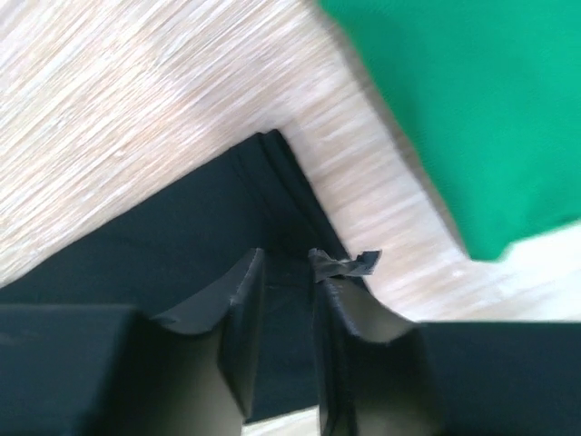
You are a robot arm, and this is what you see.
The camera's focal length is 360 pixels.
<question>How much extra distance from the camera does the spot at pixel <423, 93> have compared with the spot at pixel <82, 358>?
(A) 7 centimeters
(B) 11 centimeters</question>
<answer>B</answer>
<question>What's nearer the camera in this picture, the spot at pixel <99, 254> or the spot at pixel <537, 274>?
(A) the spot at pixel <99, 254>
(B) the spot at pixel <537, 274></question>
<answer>B</answer>
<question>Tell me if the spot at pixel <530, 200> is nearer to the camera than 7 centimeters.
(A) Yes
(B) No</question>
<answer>B</answer>
